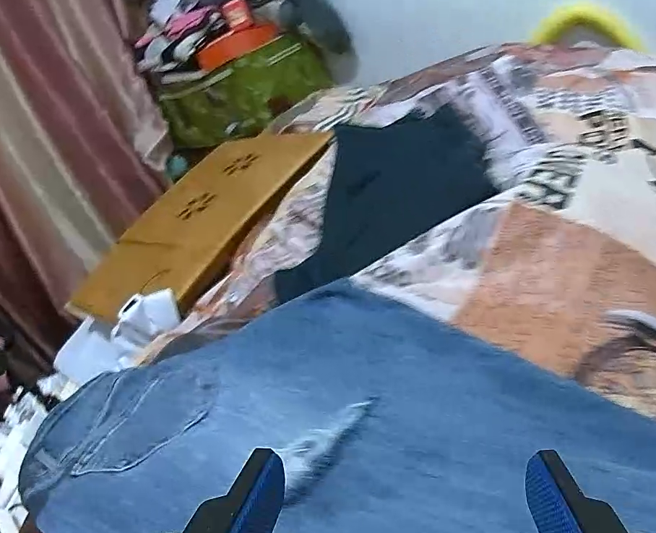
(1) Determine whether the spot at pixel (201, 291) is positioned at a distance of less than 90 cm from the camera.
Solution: yes
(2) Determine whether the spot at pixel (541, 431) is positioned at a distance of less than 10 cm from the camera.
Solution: no
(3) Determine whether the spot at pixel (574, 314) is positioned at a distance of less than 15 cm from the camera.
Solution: no
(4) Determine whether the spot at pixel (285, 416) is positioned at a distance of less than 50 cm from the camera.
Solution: yes
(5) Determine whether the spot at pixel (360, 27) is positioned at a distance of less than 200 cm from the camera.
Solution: yes
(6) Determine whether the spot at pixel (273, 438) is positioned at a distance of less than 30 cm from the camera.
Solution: yes
